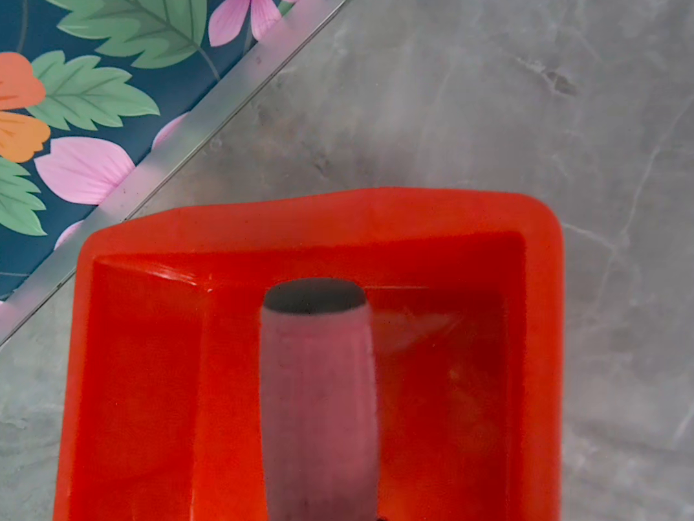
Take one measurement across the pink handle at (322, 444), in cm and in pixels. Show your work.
Real size ≈ 1.9 cm
Edges: (263, 447), (378, 442)
Size in pixels = sqrt((378 - 263)^2 + (447 - 442)^2) = 115 px
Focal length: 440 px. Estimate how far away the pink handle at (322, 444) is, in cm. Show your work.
Distance = focal length * real size / size in pixels = 440 * 1.9 / 115 = 7.3 cm
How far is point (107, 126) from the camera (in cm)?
21.3
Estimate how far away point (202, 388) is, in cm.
17.2
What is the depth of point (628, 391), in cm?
12.6
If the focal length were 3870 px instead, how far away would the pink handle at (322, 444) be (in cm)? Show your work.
Distance = focal length * real size / size in pixels = 3870 * 1.9 / 115 = 63.9 cm
